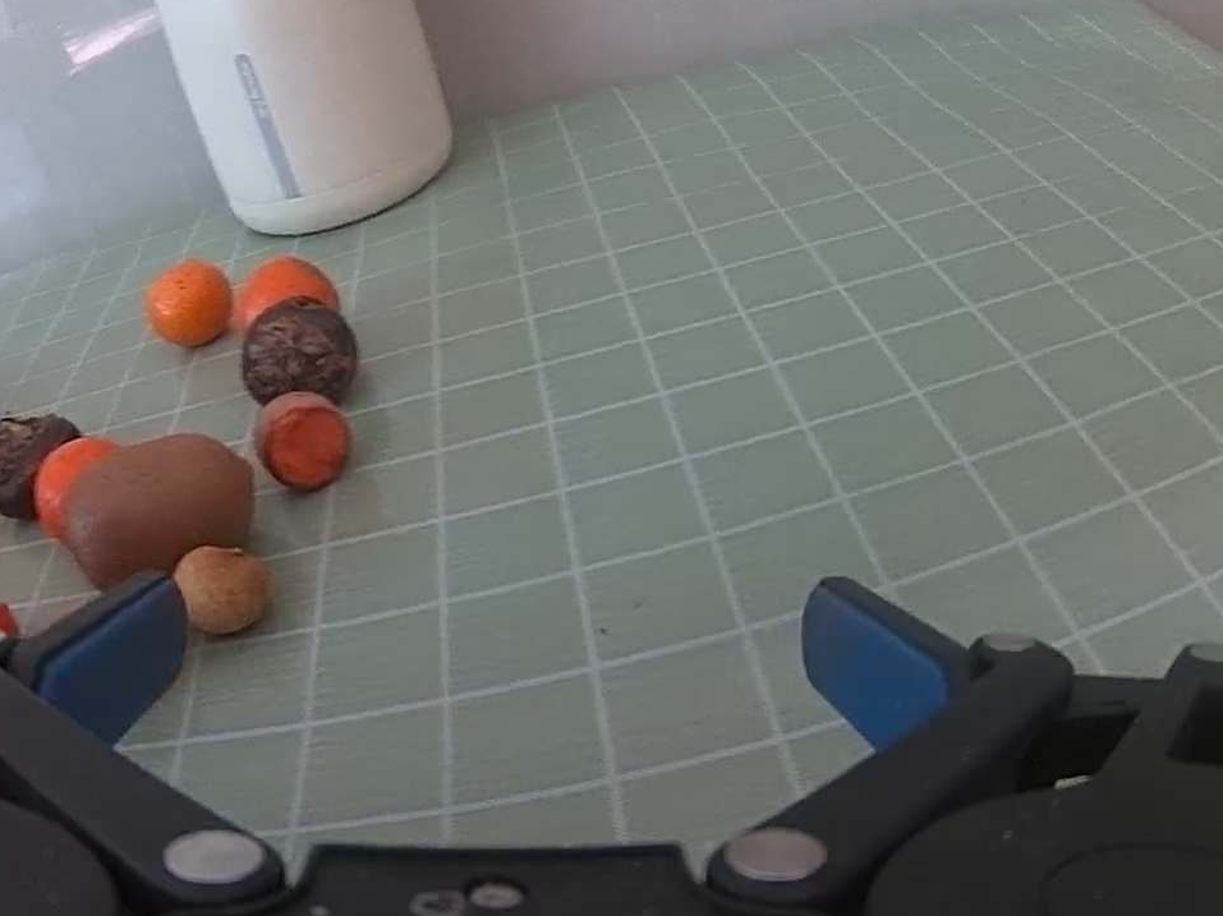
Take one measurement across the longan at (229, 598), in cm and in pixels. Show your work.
Actual size ≈ 2.7 cm
Endpoints: (208, 544), (243, 632)
Size in pixels = √((243 - 208)² + (632 - 544)²) = 95 px
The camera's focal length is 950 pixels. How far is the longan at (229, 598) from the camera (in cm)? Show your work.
Distance = focal length · actual size / size in pixels = 950 · 2.7 / 95 = 27.0 cm
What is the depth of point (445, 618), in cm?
24.9
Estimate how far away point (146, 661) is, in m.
0.110
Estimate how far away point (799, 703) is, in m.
0.195
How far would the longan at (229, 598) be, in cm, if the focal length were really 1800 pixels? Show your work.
Distance = focal length · actual size / size in pixels = 1800 · 2.7 / 95 = 51.2 cm
